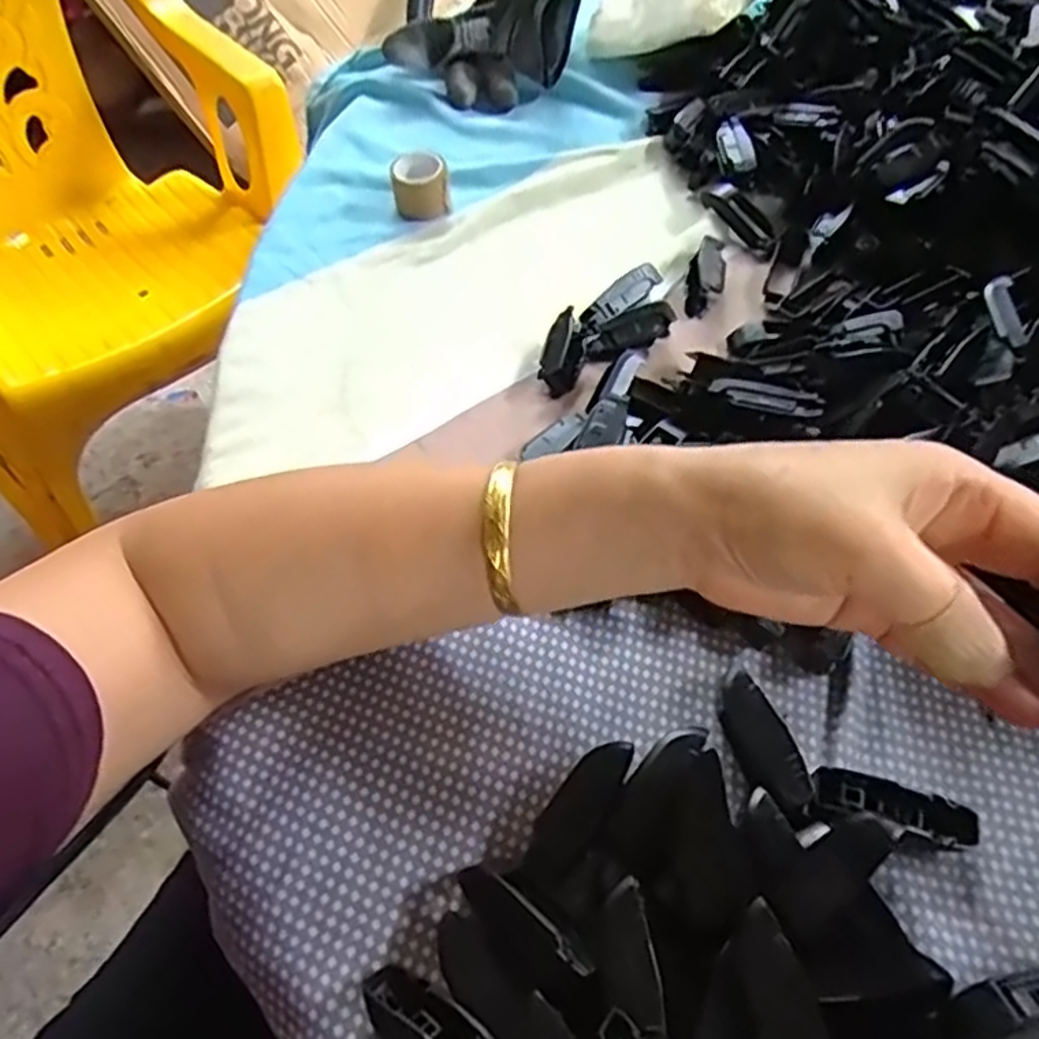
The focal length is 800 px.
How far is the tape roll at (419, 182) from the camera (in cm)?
47.8
